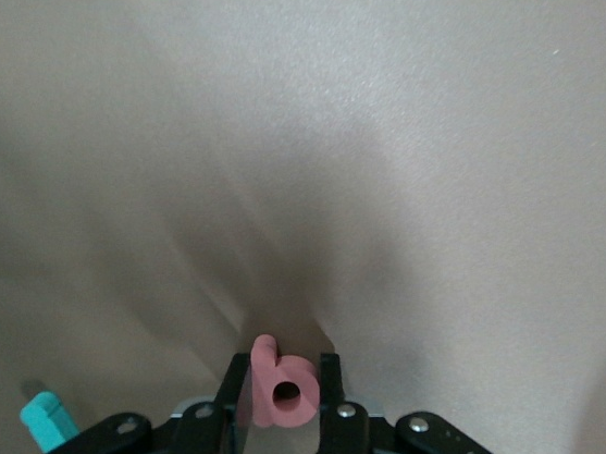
### Which one's further back, point (205, 429) or point (330, 310)?
point (330, 310)

### Quick one: depth of point (124, 5)? In millimetres, please. Number only.
135

### how far away is point (391, 397) from point (457, 57)
In millimetres, please. Number only.
126

### Can you tell if point (122, 201) is more than 400 millimetres away from the camera?
no

### How far off is point (391, 397) from whoever took this picture? In millimetres, please. Number only.
162

### depth from camera for point (457, 57)
In millimetres, please. Number only.
138

### From point (330, 310), how far is point (103, 346)? In millimetres, please. Number only.
85

